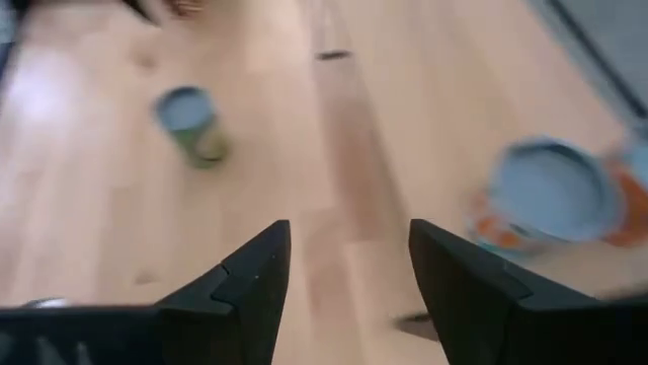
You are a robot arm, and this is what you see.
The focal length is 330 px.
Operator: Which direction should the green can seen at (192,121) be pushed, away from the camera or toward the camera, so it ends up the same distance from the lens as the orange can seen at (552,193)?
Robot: toward the camera
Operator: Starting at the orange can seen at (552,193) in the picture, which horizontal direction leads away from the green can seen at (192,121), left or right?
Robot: right
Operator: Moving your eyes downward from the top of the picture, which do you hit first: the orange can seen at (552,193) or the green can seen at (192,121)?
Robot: the green can
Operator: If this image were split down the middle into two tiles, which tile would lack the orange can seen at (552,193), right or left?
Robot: left
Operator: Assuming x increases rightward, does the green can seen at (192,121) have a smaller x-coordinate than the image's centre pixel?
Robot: yes
